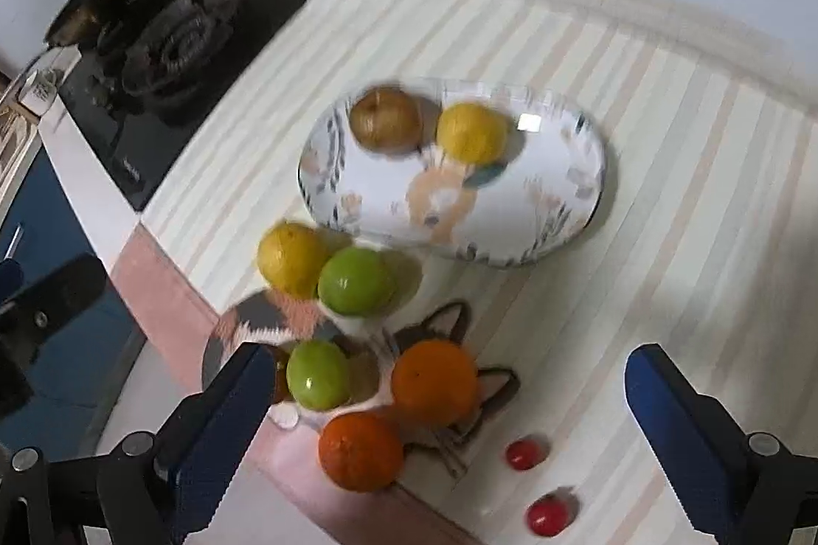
| distance from camera to the large orange at (433, 380) (cm) | 29.5 |
| the lemon at (470, 133) span across (cm) | 5.5 |
| width (the large orange at (433, 380)) (cm) | 5.9 |
| distance from camera to the lemon at (470, 133) (cm) | 35.2 |
| the green apple at (318, 366) distance to camera (cm) | 32.0 |
| the lemon at (470, 133)–the green apple at (318, 366) distance (cm) | 21.3 |
